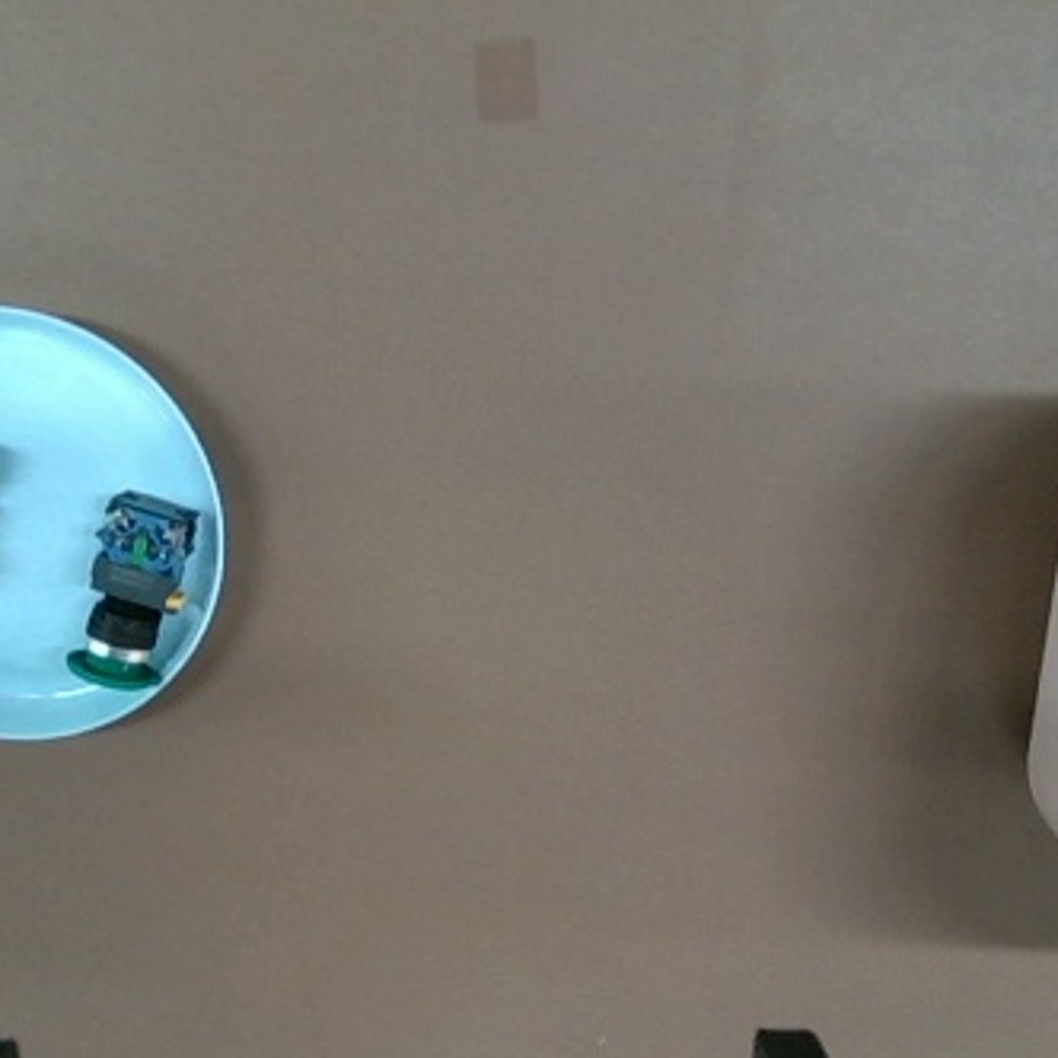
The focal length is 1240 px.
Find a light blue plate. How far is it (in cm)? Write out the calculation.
Position in the image: (71, 425)
Opposite edges: (3, 307), (3, 737)
Size in pixels = 737 - 307 = 430 px
True size ≈ 18.5 cm
Depth = focal length * true size / size in pixels = 1240 * 18.5 / 430 = 53.3 cm
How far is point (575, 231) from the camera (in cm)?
49.9
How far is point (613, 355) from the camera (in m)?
0.511
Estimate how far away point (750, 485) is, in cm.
52.5
